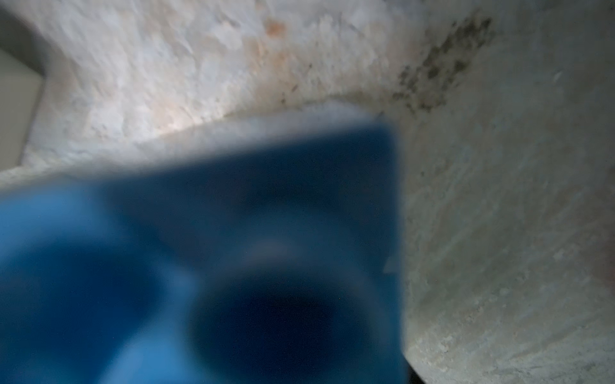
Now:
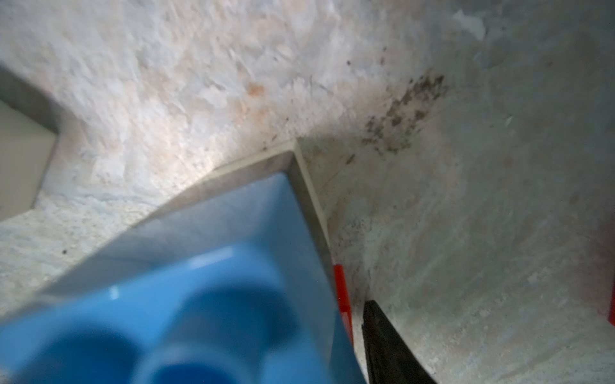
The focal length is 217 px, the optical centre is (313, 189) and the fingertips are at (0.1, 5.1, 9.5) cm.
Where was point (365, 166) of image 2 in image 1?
[394, 125]
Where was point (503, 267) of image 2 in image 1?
[530, 242]
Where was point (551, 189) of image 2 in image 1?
[591, 158]
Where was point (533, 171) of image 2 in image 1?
[576, 136]
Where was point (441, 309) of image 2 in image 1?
[461, 286]
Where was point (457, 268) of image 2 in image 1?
[482, 242]
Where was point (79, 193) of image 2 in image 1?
[72, 148]
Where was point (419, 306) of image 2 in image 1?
[438, 283]
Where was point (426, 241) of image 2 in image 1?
[453, 213]
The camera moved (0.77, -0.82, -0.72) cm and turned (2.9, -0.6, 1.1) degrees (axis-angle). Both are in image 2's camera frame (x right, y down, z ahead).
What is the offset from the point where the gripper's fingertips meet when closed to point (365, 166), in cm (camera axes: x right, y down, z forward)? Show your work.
Match in image 1: (394, 125)
Lens distortion: small
With the camera's turn undone = (394, 125) rotated by (-2.9, 0.6, -1.1) degrees = (394, 135)
Disparity in y = 135 − 166 = -31 px
Pixels from centre = 135 − 189 = -54 px
Depth = (focal length × move down − pixels from centre × move ahead) ÷ disparity = (217 × (-0.82) − (-54) × (-0.72)) ÷ (-31) = (-177.94 − 38.88) ÷ (-31) = -216.82 ÷ (-31) = 7.0 cm
Right of the camera = (x − centre x) × depth ÷ focal length = (365 − 313) × 7.0 ÷ 217 = 1.7 cm
Down from the camera = (y − centre y) × depth ÷ focal length = (166 − 189) × 7.0 ÷ 217 = -0.7 cm
Offset = (right, down, depth) − fingertips = (1.7, -0.7, 7.0) − (0.1, 5.1, 9.5) = (1.6, -5.8, -2.5) cm
If I closed now, would that point be between the fingertips? no
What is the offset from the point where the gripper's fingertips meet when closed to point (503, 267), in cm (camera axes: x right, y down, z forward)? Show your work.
Match in image 1: (530, 242)
Lens distortion: small
With the camera's turn undone = (530, 242) rotated by (-2.9, 0.6, -1.1) degrees = (539, 250)
Disparity in x = 539 − 503 = 36 px
Pixels from centre = 539 − 313 = 226 px
Depth = (focal length × move right − pixels from centre × move ahead) ÷ disparity = (217 × 0.77 − 226 × (-0.72)) ÷ 36 = (167.09 − (-162.72)) ÷ 36 = 329.81 ÷ 36 = 9.2 cm
Right of the camera ≈ 8.1 cm
Down from the camera ≈ 3.1 cm
Offset = (right, down, depth) − fingertips = (8.1, 3.1, 9.2) − (0.1, 5.1, 9.5) = (8.0, -2.0, -0.3) cm
If I closed now, would that point be between the fingertips? no
